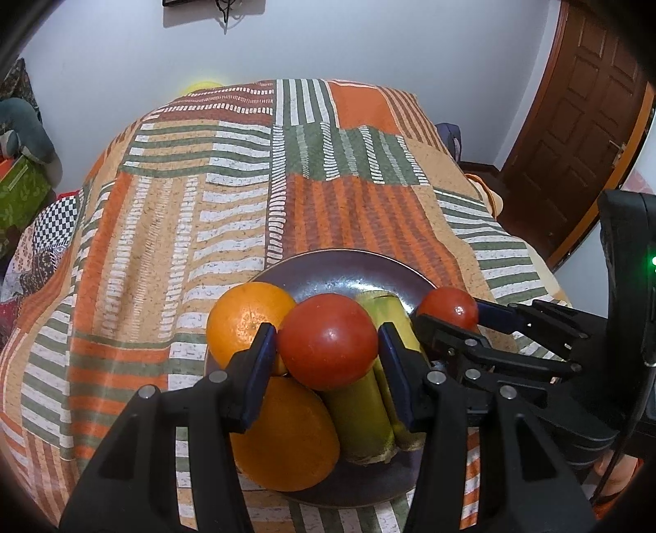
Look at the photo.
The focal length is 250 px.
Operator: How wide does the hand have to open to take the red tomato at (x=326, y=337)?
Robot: Something like 43 millimeters.
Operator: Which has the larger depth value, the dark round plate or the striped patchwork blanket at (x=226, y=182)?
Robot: It would be the striped patchwork blanket.
